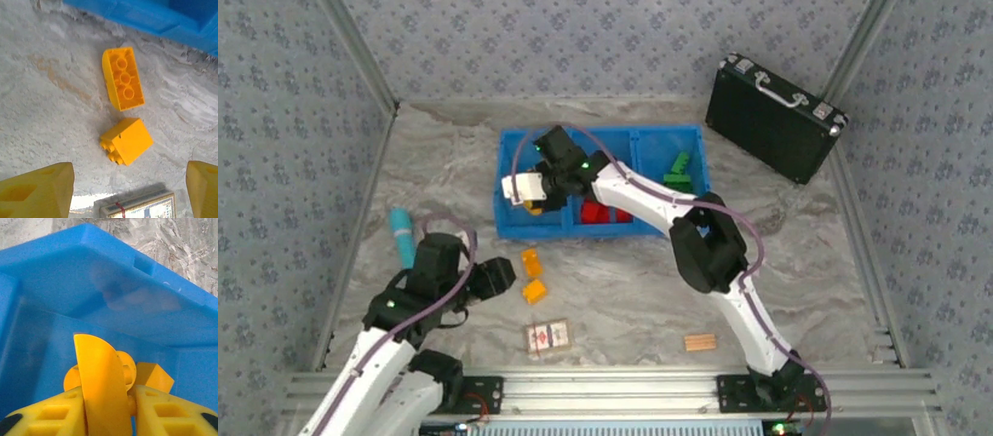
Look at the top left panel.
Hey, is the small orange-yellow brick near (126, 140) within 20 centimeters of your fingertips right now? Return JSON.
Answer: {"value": true}
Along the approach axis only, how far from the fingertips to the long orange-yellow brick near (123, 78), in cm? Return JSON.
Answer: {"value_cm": 13.1}
